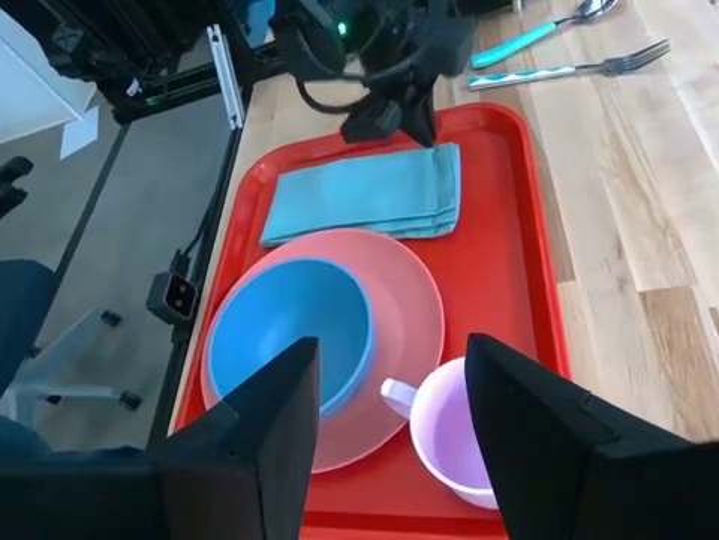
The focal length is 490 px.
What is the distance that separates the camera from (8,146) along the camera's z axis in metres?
3.108

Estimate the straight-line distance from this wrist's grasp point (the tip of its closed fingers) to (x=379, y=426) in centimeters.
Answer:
30.4

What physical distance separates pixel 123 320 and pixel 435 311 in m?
1.733

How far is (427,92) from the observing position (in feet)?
1.571

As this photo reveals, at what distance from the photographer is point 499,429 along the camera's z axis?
86 millimetres

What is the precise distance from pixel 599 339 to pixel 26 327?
1.370 metres

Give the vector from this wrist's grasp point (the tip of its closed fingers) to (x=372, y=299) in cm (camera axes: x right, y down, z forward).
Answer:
(0.5, 0.9, 36.2)

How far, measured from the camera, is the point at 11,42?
2.494 metres

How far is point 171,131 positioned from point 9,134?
1399 millimetres

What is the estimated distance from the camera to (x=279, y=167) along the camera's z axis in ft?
2.061

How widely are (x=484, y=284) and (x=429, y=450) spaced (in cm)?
18.2

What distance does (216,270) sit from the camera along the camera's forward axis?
54.9 centimetres

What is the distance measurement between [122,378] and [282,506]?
1.858 meters

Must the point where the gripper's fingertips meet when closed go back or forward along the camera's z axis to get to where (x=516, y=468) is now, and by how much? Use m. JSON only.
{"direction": "back", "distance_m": 0.029}

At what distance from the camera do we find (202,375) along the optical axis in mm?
479

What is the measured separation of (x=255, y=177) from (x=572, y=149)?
37.2 cm

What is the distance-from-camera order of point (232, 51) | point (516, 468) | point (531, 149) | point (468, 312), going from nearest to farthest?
point (516, 468)
point (468, 312)
point (531, 149)
point (232, 51)

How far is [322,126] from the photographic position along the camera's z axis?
2.169 feet

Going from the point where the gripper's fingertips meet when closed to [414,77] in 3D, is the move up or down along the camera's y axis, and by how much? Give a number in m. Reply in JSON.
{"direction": "up", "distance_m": 0.201}

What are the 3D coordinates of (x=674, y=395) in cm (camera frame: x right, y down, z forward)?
(22.5, 9.0, 35.2)

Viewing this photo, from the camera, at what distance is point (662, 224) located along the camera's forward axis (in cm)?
42.6

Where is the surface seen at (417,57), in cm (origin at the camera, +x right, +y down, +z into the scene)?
(5.2, -19.2, 44.1)

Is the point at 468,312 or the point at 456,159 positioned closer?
the point at 468,312

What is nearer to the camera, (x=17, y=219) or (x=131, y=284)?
(x=131, y=284)

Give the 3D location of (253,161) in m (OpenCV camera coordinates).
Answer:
(-0.147, -0.151, 0.671)

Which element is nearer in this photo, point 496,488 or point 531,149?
point 496,488

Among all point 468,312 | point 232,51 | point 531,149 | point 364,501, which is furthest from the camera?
point 232,51
